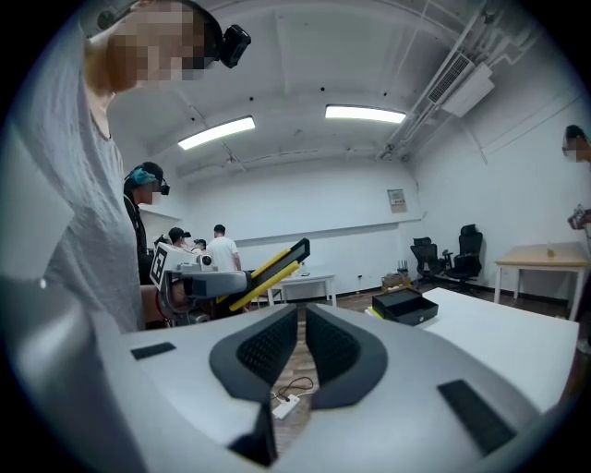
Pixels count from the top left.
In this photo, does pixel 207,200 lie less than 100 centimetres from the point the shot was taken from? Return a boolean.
False
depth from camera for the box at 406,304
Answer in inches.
21.0 inches
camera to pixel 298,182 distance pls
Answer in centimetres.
268.0 centimetres
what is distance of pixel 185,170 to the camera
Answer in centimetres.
244.2 centimetres
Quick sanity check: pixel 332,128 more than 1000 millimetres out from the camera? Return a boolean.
True
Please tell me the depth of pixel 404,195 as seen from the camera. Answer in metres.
2.542 metres
